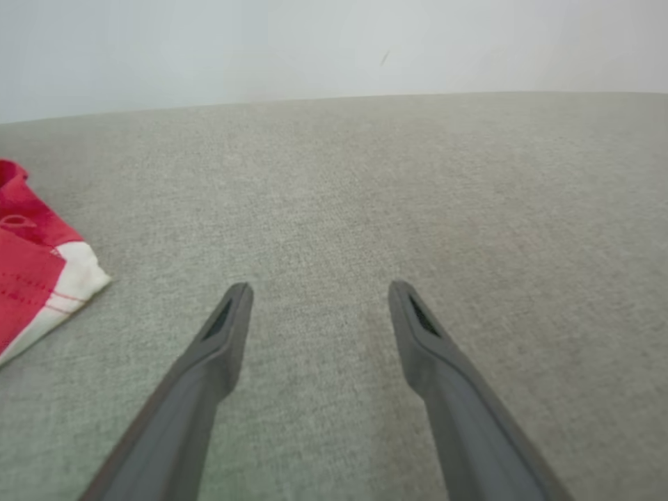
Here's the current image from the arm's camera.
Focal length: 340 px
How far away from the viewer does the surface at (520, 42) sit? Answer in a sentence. It's 0.549 m away.
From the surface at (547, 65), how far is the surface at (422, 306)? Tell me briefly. Close to 0.694 m.
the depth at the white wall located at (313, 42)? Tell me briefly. Approximately 0.451 m.
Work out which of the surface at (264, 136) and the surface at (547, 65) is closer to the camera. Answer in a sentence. Pretty sure it's the surface at (264, 136).
